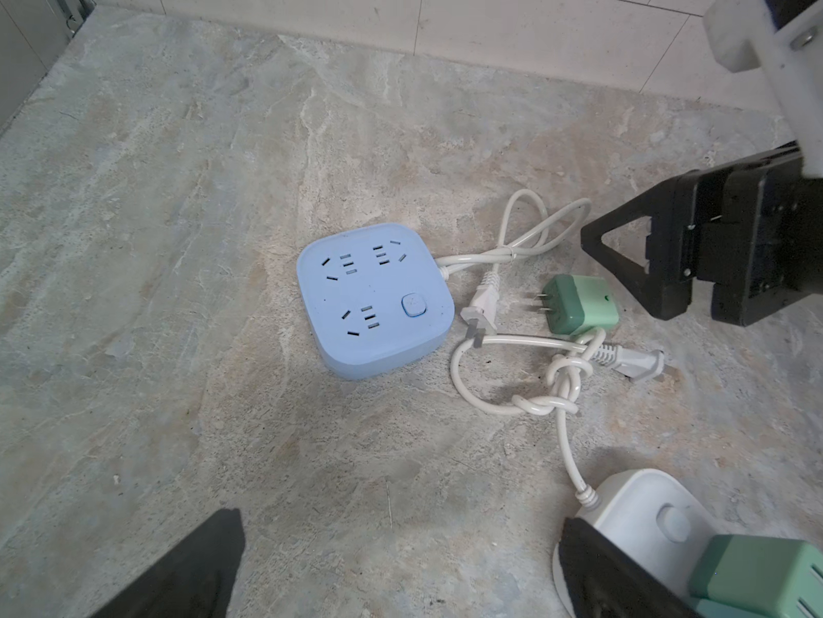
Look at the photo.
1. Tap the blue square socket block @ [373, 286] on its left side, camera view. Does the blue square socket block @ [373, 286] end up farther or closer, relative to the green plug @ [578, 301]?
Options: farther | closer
closer
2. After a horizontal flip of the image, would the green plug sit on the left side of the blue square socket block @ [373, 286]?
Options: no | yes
yes
